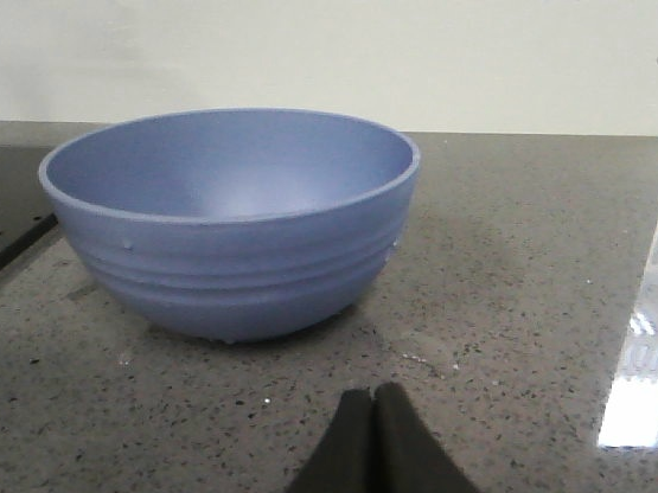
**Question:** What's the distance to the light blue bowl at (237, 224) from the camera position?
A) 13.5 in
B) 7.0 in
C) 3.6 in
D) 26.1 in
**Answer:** B

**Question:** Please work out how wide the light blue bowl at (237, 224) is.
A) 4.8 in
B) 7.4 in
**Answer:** A

